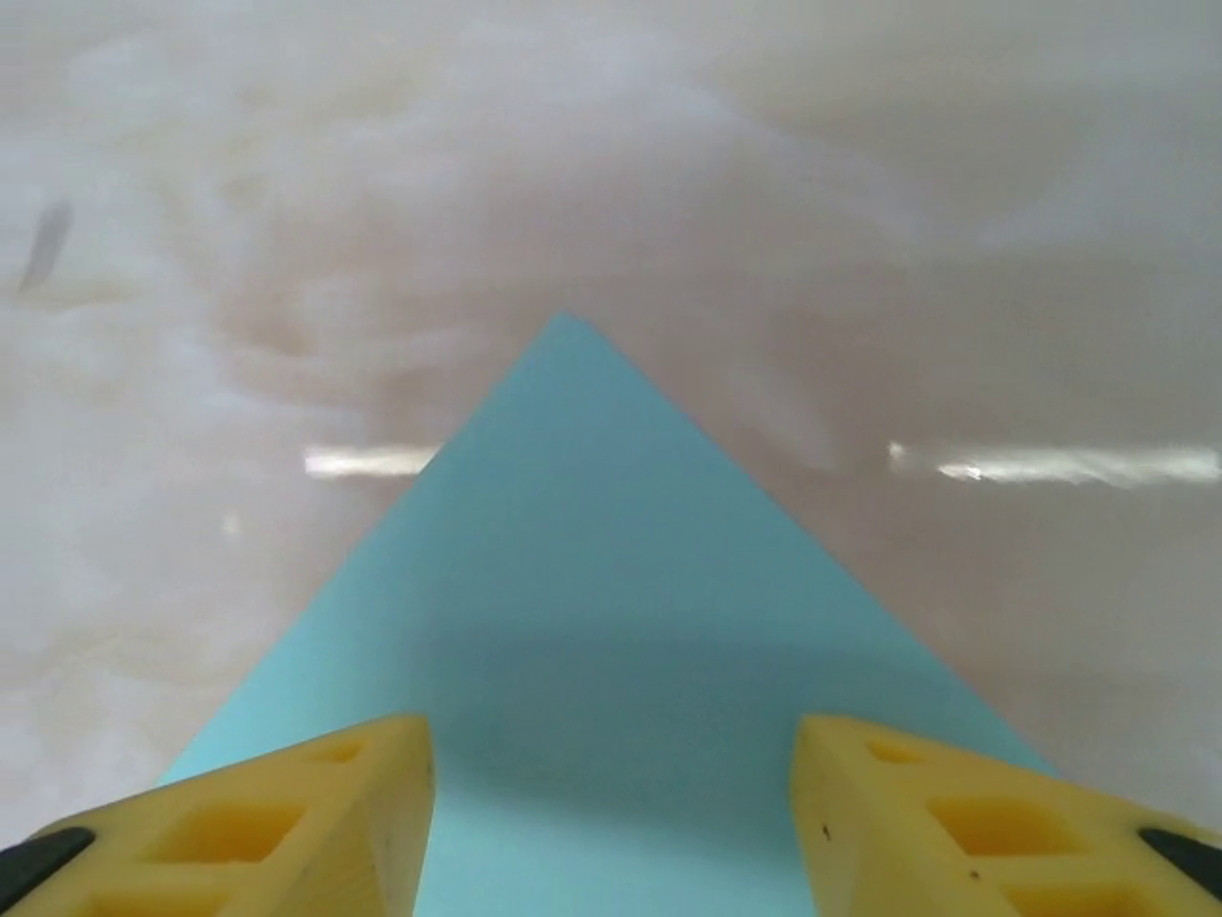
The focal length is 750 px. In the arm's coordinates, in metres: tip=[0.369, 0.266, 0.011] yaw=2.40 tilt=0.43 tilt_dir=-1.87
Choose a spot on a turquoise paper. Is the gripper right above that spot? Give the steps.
Turquoise paper: pixel (613, 629)
Going straight down, the gripper lands at: (623, 735)
Error right in the image ≈ -0.001 m
Error up in the image ≈ 0.014 m
Image right, in the arm's axes = (cos(yaw), sin(yaw)) = (cos(2.40), sin(2.40)) = (-0.737, 0.675)
Image up, in the arm's axes = (-sin(yaw), cos(yaw)) = (-0.675, -0.737)
Move = error right × image right + error up × image up = -0.001 × (-0.737, 0.675) + 0.014 × (-0.675, -0.737) = (-0.009, -0.011) m
Goal = tip + move = (0.369, 0.266) + (-0.009, -0.011) = (0.360, 0.255) m
Distance to move = √((-0.009)² + (-0.011)²) = 0.014 m
Lined up (within 0.02 m)? 0.014 < 0.02, so yes
